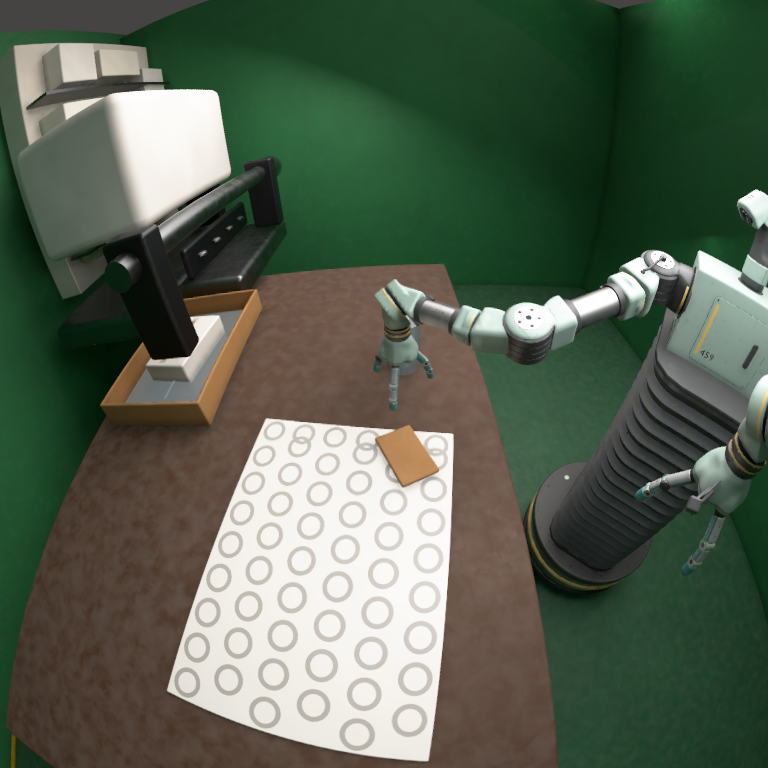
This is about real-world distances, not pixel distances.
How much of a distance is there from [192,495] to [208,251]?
4.053 feet

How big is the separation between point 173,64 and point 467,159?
7.843ft

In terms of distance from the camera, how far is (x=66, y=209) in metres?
0.951

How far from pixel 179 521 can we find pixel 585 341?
2649mm

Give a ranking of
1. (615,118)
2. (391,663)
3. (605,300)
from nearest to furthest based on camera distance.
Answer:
1. (391,663)
2. (605,300)
3. (615,118)

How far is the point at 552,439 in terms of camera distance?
1.730 metres

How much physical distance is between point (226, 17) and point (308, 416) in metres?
2.825

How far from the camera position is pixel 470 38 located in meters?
1.551

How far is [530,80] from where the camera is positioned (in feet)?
5.679

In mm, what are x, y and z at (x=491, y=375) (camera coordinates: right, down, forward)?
(661, -52, 2114)

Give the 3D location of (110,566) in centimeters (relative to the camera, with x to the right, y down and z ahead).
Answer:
(-68.6, 45.8, 61.9)

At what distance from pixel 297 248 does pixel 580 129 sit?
8.219 ft

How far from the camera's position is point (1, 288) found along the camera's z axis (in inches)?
39.47

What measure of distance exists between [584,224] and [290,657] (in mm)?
3338

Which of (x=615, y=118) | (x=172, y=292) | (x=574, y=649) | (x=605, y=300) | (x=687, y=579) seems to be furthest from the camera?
(x=615, y=118)

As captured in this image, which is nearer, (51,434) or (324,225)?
(51,434)

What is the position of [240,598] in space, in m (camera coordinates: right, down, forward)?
(-0.296, 0.442, 0.597)

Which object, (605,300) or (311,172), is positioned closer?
(605,300)

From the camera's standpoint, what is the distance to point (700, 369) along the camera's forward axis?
553 millimetres

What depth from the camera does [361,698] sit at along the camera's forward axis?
45.6 cm

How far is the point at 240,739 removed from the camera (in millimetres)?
379

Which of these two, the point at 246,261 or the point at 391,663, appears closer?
the point at 391,663

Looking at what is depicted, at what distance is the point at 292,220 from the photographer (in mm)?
2543
